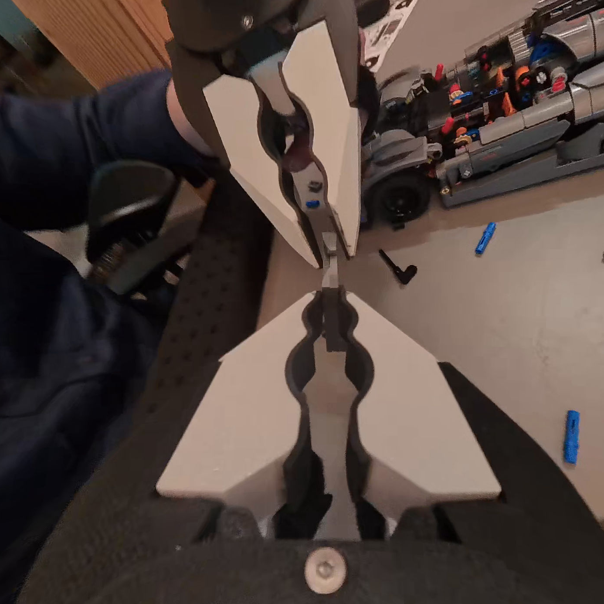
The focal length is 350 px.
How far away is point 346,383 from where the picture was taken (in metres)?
0.23

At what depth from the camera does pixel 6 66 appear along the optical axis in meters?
0.67

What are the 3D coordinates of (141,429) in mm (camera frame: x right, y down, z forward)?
(-34, 27, 76)

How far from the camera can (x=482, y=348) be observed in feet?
0.64

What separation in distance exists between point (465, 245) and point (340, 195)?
0.12m

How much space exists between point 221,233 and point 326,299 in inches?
10.27

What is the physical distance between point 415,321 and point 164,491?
19.4 centimetres

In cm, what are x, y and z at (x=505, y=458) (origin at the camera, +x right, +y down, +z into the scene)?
(4.0, 3.1, 6.4)

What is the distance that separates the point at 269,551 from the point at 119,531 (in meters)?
0.03

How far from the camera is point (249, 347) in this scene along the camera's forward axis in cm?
10.0

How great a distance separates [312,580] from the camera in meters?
0.05

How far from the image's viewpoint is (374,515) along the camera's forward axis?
0.18m

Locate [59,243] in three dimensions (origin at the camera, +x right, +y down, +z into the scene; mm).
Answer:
(-737, -173, 1158)

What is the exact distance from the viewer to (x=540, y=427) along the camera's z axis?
6.32 inches

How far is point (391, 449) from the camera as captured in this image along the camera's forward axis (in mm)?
68

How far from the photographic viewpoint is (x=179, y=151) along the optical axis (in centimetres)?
38.7
